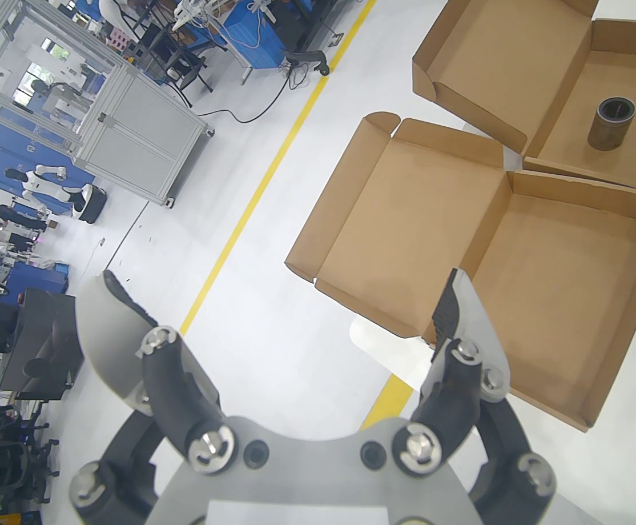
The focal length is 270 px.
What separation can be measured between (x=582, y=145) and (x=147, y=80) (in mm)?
2779

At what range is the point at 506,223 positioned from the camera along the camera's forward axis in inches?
18.21

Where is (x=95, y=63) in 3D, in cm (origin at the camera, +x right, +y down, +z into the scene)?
(-168.3, -150.6, 188.8)

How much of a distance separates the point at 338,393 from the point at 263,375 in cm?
46.8

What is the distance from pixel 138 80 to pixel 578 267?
2.850 m

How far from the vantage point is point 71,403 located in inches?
95.38

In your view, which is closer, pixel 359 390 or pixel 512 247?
pixel 512 247

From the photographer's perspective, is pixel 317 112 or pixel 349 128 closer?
pixel 349 128

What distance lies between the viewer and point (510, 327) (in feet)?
1.359

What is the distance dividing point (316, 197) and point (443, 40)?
1.220m

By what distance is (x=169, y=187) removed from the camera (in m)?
2.595

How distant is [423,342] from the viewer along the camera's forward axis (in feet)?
1.502

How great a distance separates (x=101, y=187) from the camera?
12.995 ft

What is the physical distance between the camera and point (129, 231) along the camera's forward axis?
9.910 ft

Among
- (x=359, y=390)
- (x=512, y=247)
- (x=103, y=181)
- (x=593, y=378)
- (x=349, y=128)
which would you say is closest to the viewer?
(x=593, y=378)

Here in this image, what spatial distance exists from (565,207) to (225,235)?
1933 millimetres

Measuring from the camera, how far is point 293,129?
6.339 ft

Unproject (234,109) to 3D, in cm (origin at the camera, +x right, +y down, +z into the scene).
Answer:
(-79.3, -145.6, 255.0)

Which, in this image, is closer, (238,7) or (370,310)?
(370,310)

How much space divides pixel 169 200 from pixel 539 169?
2.942 m

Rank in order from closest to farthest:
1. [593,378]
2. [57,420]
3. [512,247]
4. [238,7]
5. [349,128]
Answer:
[593,378], [512,247], [349,128], [238,7], [57,420]

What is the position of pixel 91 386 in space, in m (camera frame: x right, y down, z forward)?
(-2.019, 1.106, 2.297)

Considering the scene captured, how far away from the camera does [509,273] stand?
0.437 m
